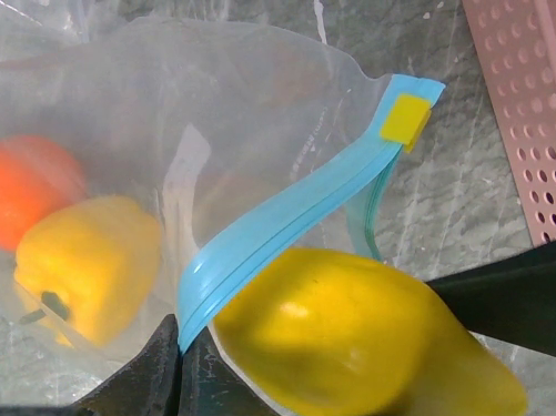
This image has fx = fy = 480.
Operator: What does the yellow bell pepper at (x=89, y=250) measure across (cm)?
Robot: Approx. 8 cm.
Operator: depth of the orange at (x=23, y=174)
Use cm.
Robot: Approx. 28 cm.
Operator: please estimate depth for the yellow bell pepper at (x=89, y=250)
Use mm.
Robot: Approx. 260 mm.
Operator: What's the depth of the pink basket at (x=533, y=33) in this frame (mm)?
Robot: Approx. 255 mm.
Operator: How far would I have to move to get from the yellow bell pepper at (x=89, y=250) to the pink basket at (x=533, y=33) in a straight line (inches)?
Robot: Approx. 10 in.
